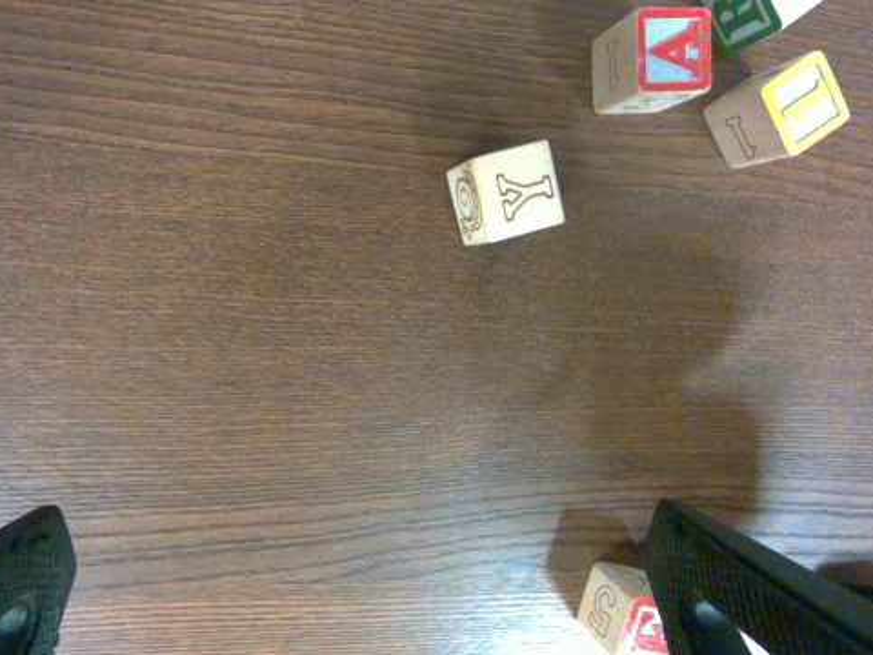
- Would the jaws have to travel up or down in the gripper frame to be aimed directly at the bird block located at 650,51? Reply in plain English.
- In the gripper frame, pointing straight at the bird block located at 650,51 requires the gripper to move up.
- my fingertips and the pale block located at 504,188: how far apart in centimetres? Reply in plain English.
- The gap from the gripper tips to the pale block located at 504,188 is around 14.8 cm.
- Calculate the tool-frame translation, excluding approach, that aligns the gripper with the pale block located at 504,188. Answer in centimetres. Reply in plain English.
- In gripper coordinates, pointing the fingers straight at the pale block located at 504,188 calls for a shift of 5.0 cm right and 2.5 cm up.
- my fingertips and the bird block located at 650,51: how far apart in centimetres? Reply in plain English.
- The gap from the gripper tips to the bird block located at 650,51 is around 20.4 cm.
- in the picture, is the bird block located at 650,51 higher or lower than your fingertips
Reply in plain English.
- In the picture, the bird block located at 650,51 appears higher than the fingertips.
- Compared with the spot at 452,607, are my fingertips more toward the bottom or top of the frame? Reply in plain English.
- The fingertips are closer to the top edge than the spot at 452,607.
